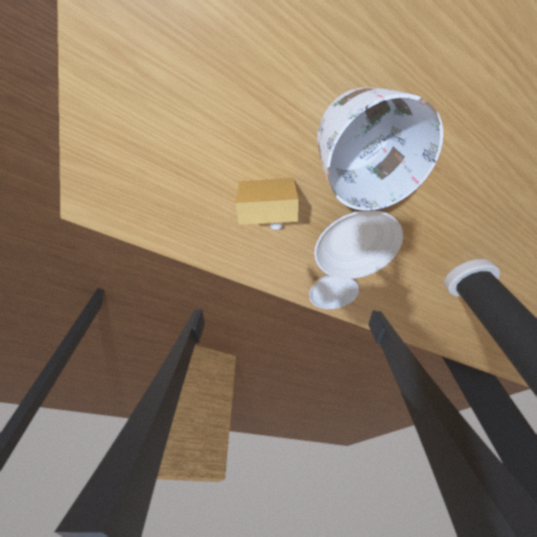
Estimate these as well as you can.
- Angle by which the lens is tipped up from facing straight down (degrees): 43
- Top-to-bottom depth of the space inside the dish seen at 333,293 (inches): 0.7
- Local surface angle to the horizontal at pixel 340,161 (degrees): 0
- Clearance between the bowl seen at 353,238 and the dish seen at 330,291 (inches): 0.6
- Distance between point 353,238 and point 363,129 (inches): 6.7
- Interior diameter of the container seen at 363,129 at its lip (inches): 4.1
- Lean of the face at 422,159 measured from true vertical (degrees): 2
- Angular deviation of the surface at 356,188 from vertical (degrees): 4
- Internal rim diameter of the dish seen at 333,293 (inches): 3.8
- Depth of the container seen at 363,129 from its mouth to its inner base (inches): 3.8
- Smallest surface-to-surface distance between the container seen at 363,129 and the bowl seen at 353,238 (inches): 1.8
